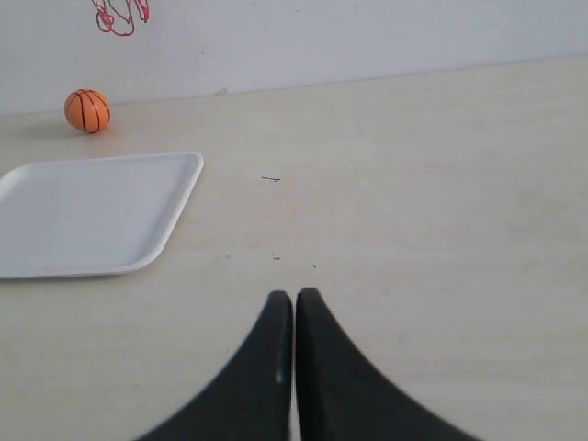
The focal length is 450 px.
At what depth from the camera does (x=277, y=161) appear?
50.5 cm

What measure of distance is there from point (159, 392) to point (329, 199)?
0.22m

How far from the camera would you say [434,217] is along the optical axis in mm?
387

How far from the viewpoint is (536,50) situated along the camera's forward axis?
625 mm

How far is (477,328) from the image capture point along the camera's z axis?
0.29 metres

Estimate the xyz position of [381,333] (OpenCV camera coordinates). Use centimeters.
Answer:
(5.9, 8.6, 30.0)

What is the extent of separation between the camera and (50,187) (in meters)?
0.52

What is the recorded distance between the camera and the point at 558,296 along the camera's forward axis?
30.6 cm

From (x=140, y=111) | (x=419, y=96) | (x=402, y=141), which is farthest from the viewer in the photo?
(x=140, y=111)

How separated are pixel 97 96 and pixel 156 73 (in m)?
0.10

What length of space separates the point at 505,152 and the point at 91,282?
0.40 metres

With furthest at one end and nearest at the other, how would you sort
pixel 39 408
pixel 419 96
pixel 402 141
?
pixel 419 96
pixel 402 141
pixel 39 408

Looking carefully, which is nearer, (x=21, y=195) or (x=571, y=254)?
(x=571, y=254)

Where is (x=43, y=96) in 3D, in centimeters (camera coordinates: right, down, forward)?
(-40.0, -16.9, 73.4)

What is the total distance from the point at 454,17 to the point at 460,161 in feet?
0.86

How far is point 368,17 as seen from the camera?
61.6cm

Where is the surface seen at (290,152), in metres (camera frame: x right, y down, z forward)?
(-0.002, -0.058, 0.518)

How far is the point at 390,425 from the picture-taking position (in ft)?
0.20

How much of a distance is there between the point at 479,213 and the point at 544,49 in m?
0.37

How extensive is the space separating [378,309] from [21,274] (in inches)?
12.04

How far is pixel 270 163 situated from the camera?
503 millimetres

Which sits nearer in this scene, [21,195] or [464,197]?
[464,197]

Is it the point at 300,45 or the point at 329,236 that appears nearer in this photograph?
the point at 329,236
